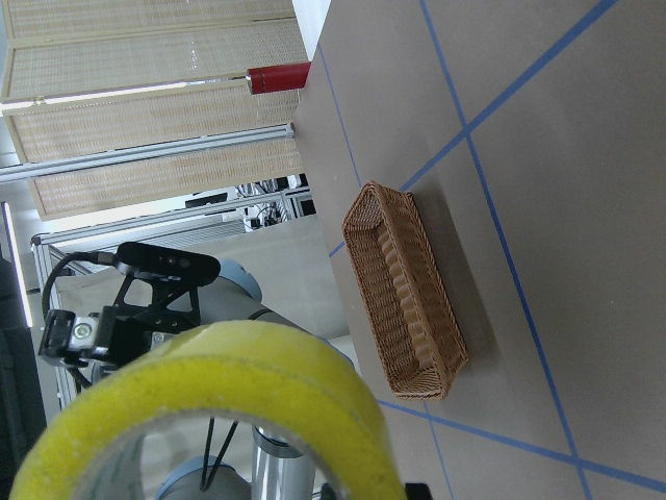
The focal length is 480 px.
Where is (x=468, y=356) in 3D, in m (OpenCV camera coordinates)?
(0.197, 0.158, 0.699)

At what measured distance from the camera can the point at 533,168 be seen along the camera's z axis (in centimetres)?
48.8

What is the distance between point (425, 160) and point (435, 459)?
57.0 centimetres

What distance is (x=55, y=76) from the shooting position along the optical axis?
1678 mm

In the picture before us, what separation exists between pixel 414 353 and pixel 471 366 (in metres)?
0.181

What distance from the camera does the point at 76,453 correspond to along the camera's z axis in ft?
0.367

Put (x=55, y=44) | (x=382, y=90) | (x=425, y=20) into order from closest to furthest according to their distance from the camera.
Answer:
(x=425, y=20)
(x=382, y=90)
(x=55, y=44)

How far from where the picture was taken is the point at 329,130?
108.6 centimetres

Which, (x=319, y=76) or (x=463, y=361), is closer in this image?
(x=463, y=361)

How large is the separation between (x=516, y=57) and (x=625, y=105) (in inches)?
5.39

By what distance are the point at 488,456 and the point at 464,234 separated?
1.107 feet

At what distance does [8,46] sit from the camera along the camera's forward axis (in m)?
1.725

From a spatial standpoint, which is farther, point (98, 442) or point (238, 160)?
point (238, 160)

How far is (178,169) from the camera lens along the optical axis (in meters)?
1.771

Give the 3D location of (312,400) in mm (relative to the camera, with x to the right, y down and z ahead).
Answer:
(-5, 36, 113)

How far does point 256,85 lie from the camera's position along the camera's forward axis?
3.985ft

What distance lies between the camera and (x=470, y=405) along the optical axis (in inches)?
28.70

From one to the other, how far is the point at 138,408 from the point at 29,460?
0.030m

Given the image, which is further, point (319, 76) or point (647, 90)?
point (319, 76)

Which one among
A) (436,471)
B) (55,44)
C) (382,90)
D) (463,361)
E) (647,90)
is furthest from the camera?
(55,44)

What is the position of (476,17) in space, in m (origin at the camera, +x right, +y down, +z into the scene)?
(0.155, -0.251, 0.520)

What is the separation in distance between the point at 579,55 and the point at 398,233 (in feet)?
1.154

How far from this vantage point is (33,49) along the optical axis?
1.732 m
